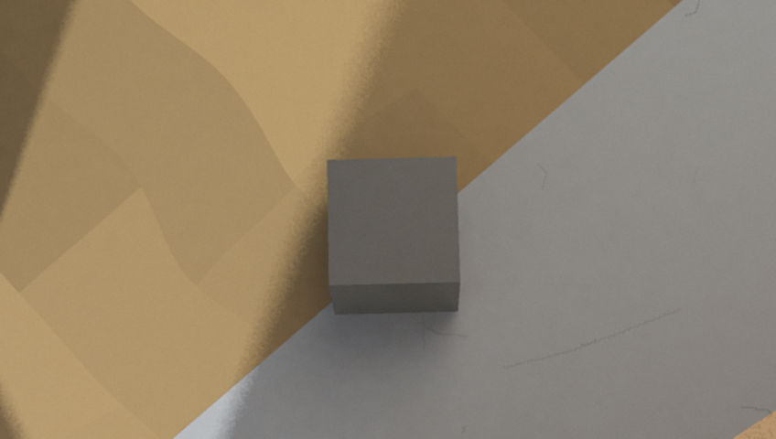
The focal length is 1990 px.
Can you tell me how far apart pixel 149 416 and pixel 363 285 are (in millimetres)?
87

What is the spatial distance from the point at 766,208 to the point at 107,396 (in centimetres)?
22.4

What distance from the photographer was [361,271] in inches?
23.98

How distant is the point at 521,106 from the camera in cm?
66.5

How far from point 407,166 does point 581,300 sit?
3.02 inches

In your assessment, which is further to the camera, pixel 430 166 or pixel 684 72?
pixel 684 72

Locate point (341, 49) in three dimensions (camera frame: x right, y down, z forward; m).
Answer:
(-0.016, -0.057, 0.672)

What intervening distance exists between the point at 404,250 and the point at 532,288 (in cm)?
5.8

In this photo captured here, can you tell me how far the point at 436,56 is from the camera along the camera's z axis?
2.200 feet

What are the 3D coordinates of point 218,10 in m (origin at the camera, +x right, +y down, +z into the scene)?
(-0.058, -0.071, 0.677)

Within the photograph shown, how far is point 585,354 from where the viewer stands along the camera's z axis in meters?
0.642

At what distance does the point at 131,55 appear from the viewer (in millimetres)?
673

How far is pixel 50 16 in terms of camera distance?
0.677 m

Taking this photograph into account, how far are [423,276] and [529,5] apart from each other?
0.119 meters

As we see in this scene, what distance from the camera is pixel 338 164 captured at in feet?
2.029

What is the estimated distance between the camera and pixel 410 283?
60.8 centimetres

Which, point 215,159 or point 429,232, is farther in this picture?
point 215,159

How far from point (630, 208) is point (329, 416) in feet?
0.395

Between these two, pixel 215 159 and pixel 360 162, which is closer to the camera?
pixel 360 162

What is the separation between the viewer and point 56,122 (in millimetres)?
667

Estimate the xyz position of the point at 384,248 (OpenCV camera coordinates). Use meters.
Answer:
(-0.001, 0.009, 0.611)
